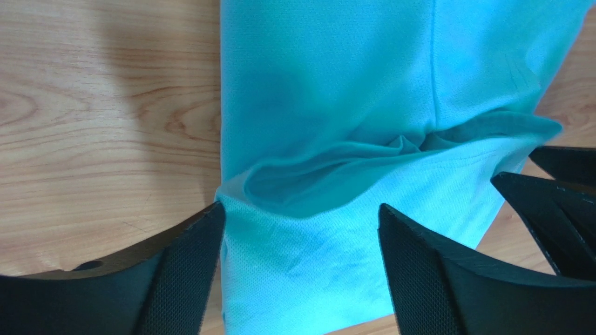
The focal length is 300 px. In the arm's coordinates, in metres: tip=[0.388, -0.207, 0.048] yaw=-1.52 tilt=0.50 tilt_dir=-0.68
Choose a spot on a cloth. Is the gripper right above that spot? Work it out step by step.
Cloth: pixel (383, 90)
Spot straight below the gripper: (293, 197)
Gap right in the picture ~ 0.052 m
Gap up in the picture ~ 0.050 m
Picture right, in the arm's axes = (cos(yaw), sin(yaw)) = (cos(-1.52), sin(-1.52)) = (0.051, -0.999)
Picture up, in the arm's axes = (-sin(yaw), cos(yaw)) = (0.999, 0.051)
Move = gap right * picture right + gap up * picture up = 0.052 * (0.051, -0.999) + 0.050 * (0.999, 0.051) = (0.053, -0.049) m
Goal = tip + move = (0.388, -0.207) + (0.053, -0.049) = (0.441, -0.256) m
Length of the move = sqrt(0.053**2 + (-0.049)**2) = 0.072 m
Lined up (within 0.02 m)? 0.072 >= 0.02, so no
